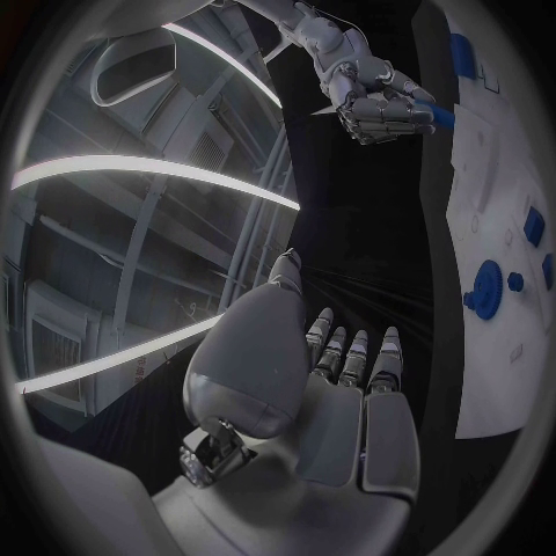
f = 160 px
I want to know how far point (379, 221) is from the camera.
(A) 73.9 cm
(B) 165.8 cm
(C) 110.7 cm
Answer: C
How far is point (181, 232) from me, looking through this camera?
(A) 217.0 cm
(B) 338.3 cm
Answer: A
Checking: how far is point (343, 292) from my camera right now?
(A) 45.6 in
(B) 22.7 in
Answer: A
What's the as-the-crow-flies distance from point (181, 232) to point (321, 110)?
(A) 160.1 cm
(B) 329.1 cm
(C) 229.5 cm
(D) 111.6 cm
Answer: C
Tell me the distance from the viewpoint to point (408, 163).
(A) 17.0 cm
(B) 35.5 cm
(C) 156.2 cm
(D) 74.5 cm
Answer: D
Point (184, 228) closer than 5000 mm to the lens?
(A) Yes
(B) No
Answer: A
